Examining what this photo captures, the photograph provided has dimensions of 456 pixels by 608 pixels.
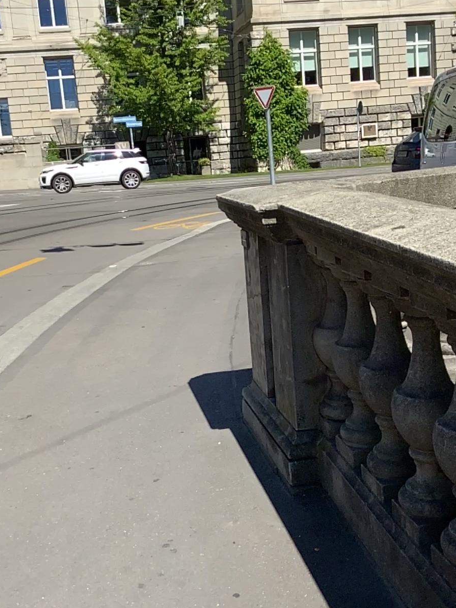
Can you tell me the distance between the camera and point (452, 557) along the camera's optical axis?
199 cm

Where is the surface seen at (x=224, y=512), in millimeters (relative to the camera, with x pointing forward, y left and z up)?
(2880, 13, -740)

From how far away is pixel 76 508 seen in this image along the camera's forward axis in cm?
299

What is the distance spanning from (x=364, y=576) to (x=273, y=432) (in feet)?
2.88

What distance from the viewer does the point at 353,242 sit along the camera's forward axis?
2.18 metres

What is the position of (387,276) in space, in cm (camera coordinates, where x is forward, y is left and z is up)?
(210, -41, 7)

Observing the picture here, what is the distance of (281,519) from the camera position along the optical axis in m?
2.79

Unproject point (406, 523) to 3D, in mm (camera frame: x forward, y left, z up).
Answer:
(2250, -498, -611)

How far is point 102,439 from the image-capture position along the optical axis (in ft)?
11.9

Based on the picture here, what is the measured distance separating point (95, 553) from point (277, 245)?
1.22m

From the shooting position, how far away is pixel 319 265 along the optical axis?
254 centimetres

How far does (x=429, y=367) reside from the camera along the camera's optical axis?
6.92 ft

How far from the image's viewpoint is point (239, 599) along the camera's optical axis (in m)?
2.34

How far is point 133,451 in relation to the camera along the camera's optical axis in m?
3.48
